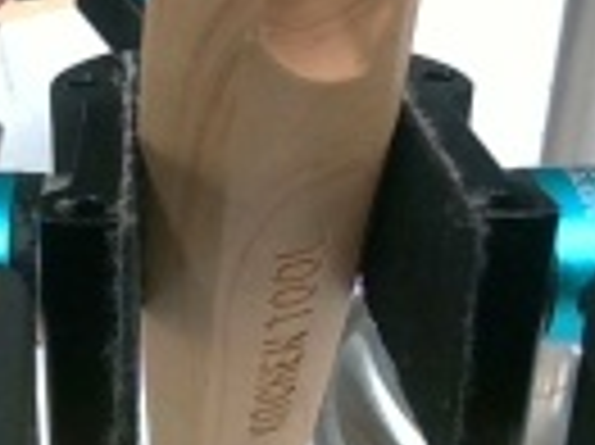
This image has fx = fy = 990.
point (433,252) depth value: 8.7 centimetres
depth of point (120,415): 8.4 centimetres
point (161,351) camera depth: 11.4 centimetres
